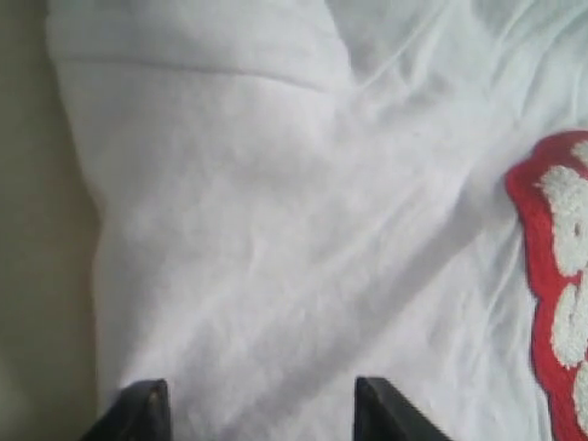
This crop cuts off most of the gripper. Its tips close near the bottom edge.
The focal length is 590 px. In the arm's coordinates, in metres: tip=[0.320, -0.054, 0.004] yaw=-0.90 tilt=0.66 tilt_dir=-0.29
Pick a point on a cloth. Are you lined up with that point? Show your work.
Cloth: at (351, 150)
Spot straight below the gripper: (223, 406)
Error right in the image ≈ 0.038 m
Error up in the image ≈ 0.061 m
Image right, in the arm's axes = (cos(yaw), sin(yaw)) = (cos(-0.90), sin(-0.90)) = (0.622, -0.783)
Image up, in the arm's axes = (-sin(yaw), cos(yaw)) = (0.783, 0.622)
Move = error right × image right + error up × image up = 0.038 × (0.622, -0.783) + 0.061 × (0.783, 0.622) = (0.071, 0.008) m
New position = tip + move = (0.320, -0.054) + (0.071, 0.008) = (0.391, -0.046) m
Distance to move = √(0.071² + 0.008²) = 0.071 m
Lined up (within 0.02 m)? 0.071 ≥ 0.02, so no
